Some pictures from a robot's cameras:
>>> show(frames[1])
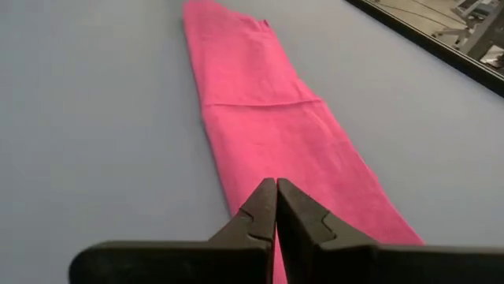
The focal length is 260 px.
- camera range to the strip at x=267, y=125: 0.245m.
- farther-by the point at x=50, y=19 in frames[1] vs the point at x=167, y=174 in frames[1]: 0.129m.
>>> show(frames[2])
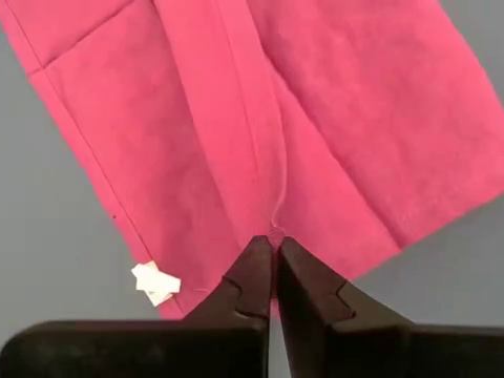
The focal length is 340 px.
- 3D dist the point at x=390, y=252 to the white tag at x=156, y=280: 0.140m.
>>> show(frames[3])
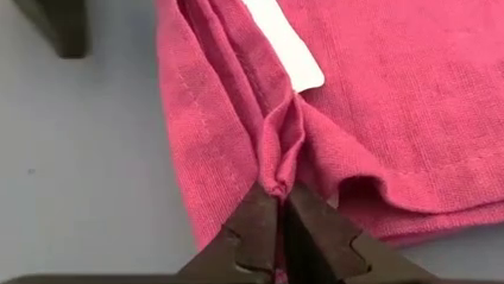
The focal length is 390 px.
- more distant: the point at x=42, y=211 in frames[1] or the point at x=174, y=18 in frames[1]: The point at x=174, y=18 in frames[1].
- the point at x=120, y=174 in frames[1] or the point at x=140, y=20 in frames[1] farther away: The point at x=140, y=20 in frames[1].
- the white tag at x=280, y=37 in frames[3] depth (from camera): 0.134m.
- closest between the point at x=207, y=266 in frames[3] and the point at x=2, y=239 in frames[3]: The point at x=207, y=266 in frames[3].
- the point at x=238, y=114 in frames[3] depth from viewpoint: 0.124m.
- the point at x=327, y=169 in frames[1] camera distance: 0.217m.
